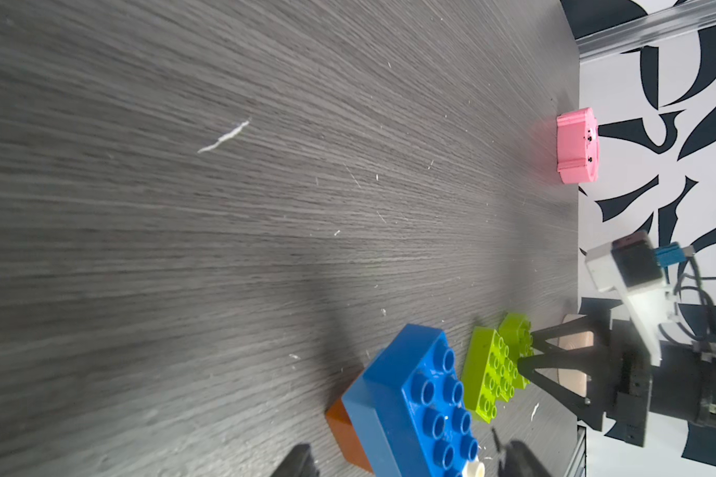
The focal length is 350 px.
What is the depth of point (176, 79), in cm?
11.2
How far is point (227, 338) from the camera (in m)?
0.13
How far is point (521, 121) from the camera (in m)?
0.39
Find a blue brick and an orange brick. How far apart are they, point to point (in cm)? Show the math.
Blue brick: pixel (412, 383), depth ~ 12.6 cm
Orange brick: pixel (339, 424), depth ~ 16.2 cm
Offset in the image plane ~ 4.4 cm
Depth offset = 16.2 - 12.6 = 3.6 cm
Distance = sqrt(offset in the image plane**2 + depth offset**2) = sqrt(4.4**2 + 3.6**2) = 5.7 cm
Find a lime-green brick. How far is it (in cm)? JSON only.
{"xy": [488, 370], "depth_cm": 27.6}
